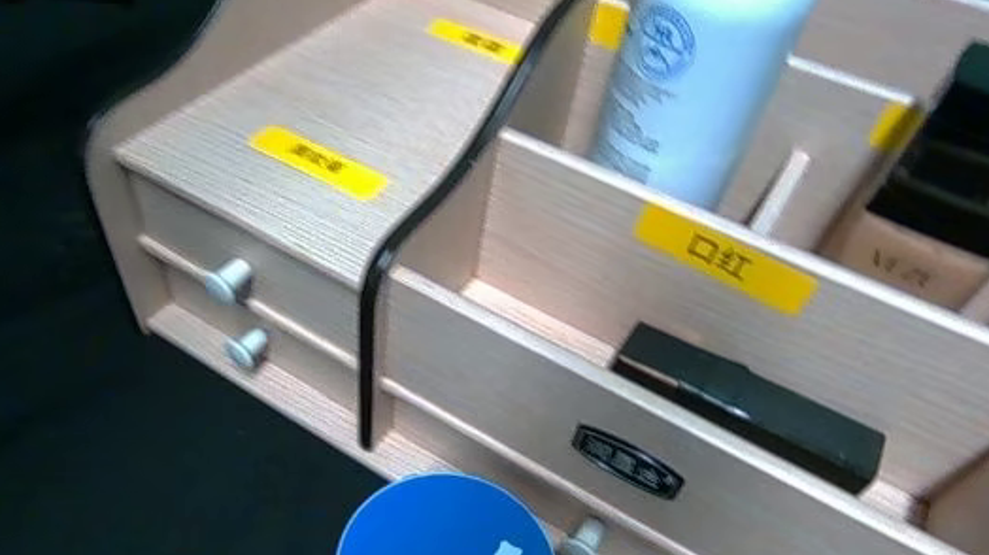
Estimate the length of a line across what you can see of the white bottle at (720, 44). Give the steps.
Physical size ≈ 4.1 cm
Edges: (630, 14), (782, 65)
Size in the image = √((782 - 630)² + (65 - 14)²) = 160 px
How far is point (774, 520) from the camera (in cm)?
17.8
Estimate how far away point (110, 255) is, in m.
0.27
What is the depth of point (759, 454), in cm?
17.2
